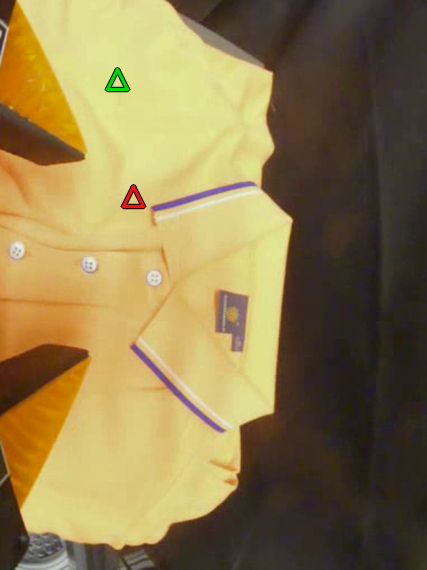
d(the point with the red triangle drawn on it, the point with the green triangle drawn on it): 70 mm.
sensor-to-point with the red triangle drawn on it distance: 181 mm.
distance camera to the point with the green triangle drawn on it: 171 mm.
